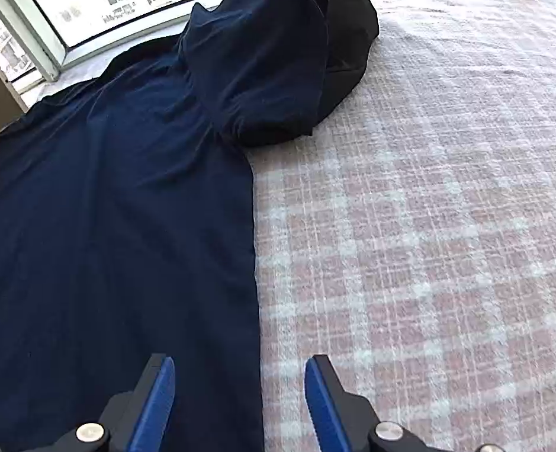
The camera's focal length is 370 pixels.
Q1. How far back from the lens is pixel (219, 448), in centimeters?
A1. around 20.9 centimeters

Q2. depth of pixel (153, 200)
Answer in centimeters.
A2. around 32.7 centimeters

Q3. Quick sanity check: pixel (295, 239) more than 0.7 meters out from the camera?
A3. nope

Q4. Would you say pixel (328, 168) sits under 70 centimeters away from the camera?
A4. yep

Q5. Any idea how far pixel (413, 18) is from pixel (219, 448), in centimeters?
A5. around 56.7 centimeters

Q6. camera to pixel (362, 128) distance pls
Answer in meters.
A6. around 0.342 meters

